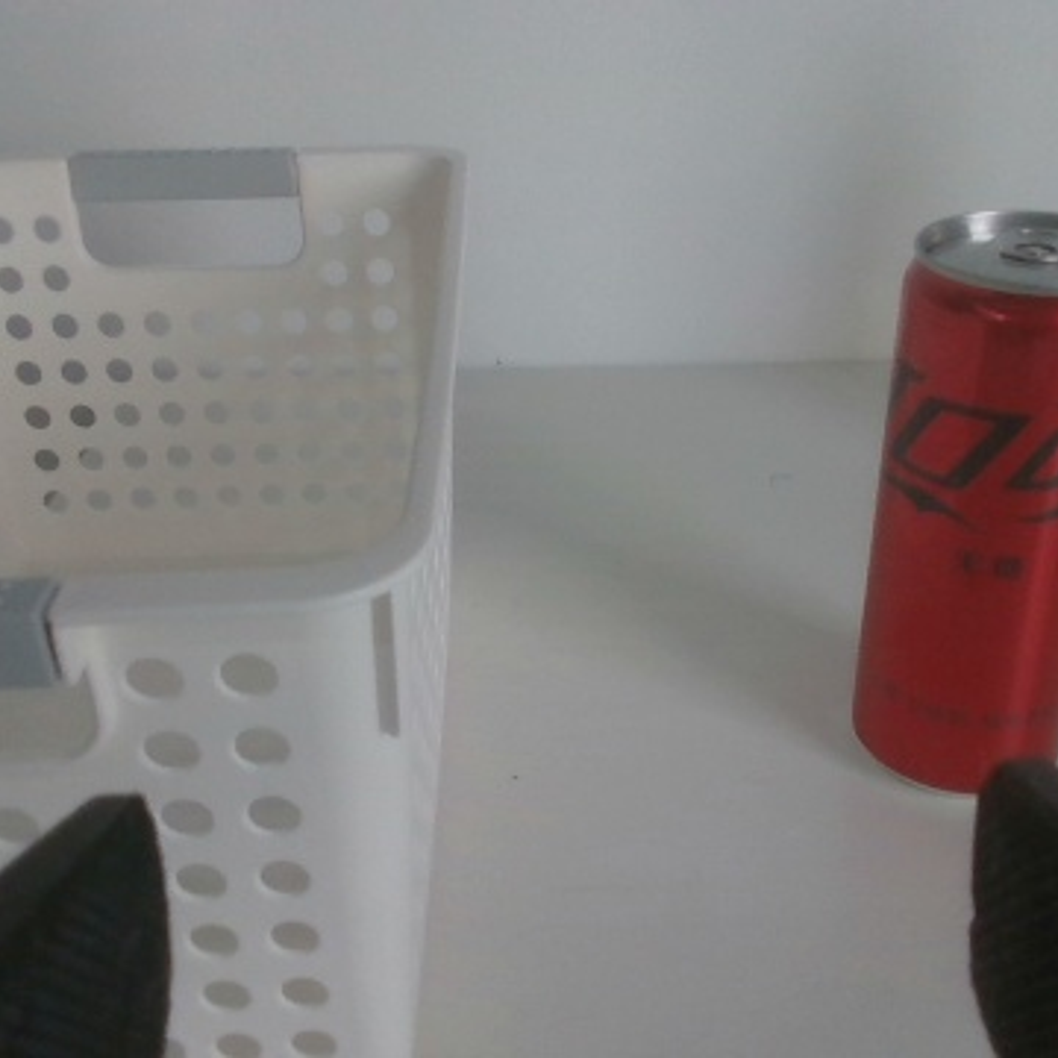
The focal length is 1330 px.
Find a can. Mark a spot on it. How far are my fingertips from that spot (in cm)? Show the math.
Where the fingertips would meet: pixel (584, 876), depth: about 11.9 cm
Can: pixel (1027, 298), depth: about 29.0 cm
Ahead = object depth - fingertip depth = 29.0 - 11.9 = 17.1 cm
Right of the fingertips: about 10.2 cm
Down from the fingertips: about -8.1 cm
Distance = sqrt(ahead^2 + right^2 + down^2) = sqrt(17.1^2 + 10.2^2 + (-8.1)^2) = 21.5 cm
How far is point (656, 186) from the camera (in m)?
0.583
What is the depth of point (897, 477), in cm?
33.0
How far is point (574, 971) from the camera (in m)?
0.322
